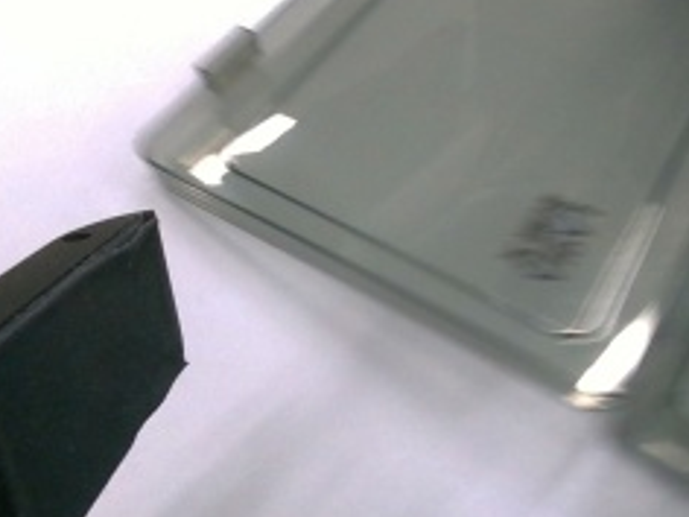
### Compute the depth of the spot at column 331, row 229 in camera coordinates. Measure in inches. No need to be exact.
That's 7 in.

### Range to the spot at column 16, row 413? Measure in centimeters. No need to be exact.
Estimated at 6 cm.

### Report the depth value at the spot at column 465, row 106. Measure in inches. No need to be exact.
8 in.

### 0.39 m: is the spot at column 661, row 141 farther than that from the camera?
No.

